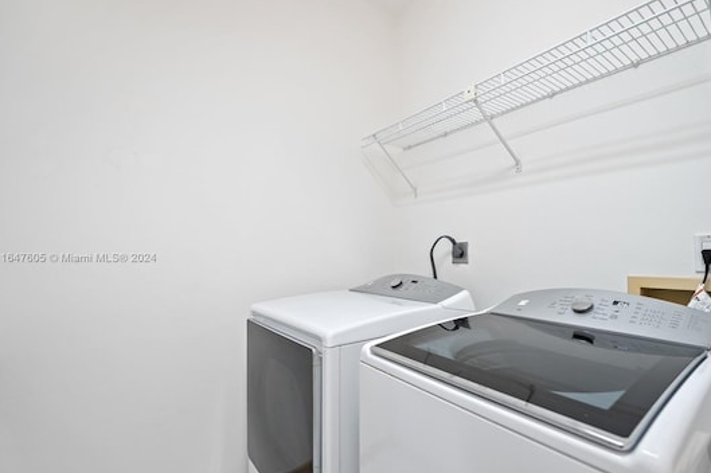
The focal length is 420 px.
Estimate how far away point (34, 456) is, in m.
1.227
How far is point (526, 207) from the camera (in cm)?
145.7
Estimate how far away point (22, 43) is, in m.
1.200
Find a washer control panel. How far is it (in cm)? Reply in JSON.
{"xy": [616, 313], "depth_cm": 97.3}
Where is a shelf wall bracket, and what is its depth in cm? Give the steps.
Location: (499, 136)
Opposite edges: (473, 98), (520, 171)
Size in pixels = sqrt((520 - 473)^2 + (171 - 98)^2) = 87 px
Physical size ≈ 30.3 cm
Depth = focal length * physical size / size in pixels = 420 * 30.3 / 87 = 146.3 cm
